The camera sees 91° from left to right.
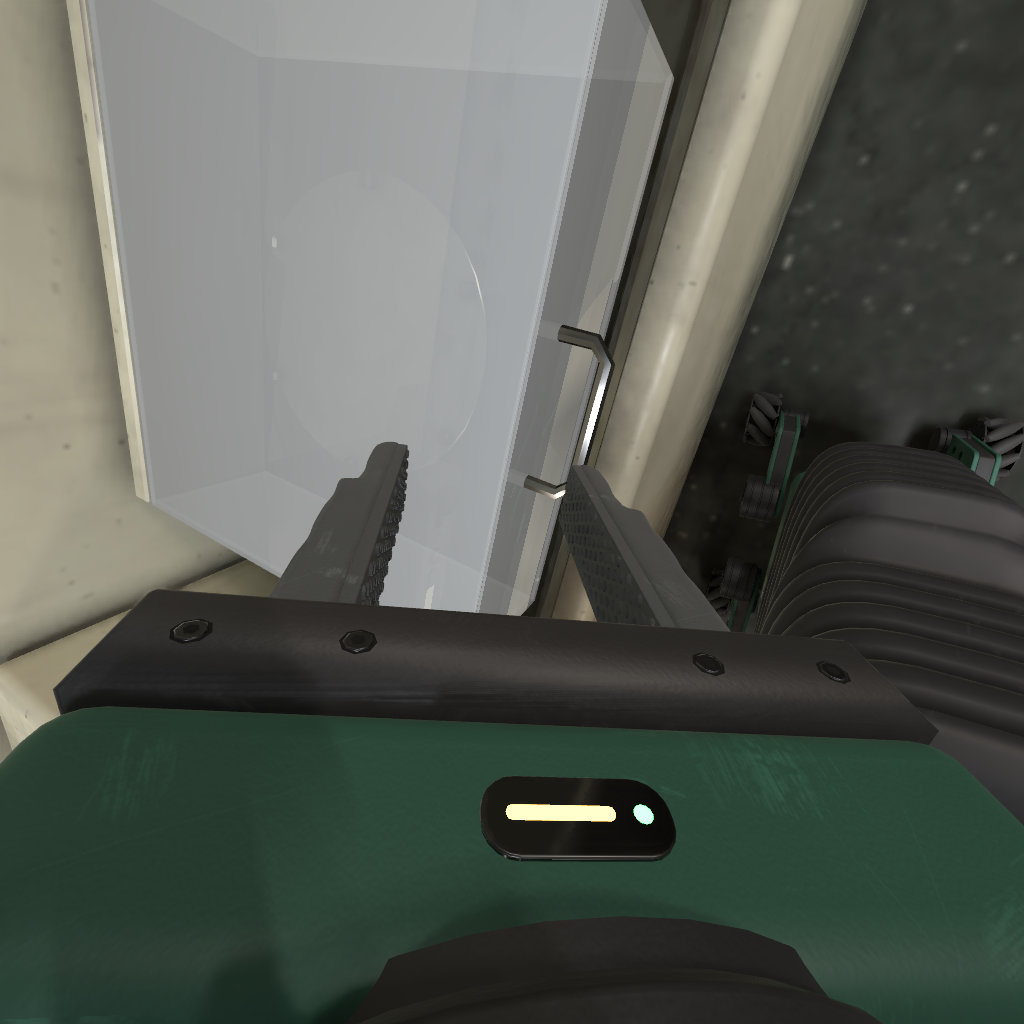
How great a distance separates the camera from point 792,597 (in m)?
0.581

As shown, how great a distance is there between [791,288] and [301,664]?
1316mm

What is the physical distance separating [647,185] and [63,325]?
0.611 metres

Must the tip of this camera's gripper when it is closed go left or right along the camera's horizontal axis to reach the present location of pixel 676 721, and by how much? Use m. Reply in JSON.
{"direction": "right", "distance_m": 0.030}

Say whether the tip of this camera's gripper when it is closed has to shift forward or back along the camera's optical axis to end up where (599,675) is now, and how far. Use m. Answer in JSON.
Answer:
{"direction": "back", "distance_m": 0.117}

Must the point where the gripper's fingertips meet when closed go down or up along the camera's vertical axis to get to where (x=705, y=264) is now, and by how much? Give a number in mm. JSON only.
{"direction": "up", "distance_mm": 224}

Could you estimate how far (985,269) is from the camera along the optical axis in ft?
3.105

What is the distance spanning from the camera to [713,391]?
1047 millimetres

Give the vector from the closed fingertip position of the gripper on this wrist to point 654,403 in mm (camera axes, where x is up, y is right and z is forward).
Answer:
(105, 161, 343)

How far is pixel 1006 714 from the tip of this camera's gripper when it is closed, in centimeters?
41.5

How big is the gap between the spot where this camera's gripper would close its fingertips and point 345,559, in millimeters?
89

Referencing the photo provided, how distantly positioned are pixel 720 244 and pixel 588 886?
0.552 meters

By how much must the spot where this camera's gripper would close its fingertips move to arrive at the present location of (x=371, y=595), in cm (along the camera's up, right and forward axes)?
(-2.9, -2.2, -7.4)

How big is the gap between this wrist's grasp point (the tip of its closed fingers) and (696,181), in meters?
0.429

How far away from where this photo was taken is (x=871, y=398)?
1.087 metres

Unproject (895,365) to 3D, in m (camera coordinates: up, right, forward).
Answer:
(0.310, 0.810, 1.051)

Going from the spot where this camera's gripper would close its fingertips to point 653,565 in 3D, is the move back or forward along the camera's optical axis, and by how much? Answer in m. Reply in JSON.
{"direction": "back", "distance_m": 0.064}

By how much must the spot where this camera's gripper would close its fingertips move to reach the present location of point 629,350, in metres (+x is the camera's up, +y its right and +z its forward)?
(0.158, 0.131, 0.332)

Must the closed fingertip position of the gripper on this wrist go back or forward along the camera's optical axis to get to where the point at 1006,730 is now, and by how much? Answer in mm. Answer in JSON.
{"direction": "forward", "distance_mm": 156}

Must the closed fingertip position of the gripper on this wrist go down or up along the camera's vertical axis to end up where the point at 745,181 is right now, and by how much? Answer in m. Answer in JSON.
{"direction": "up", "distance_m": 0.301}
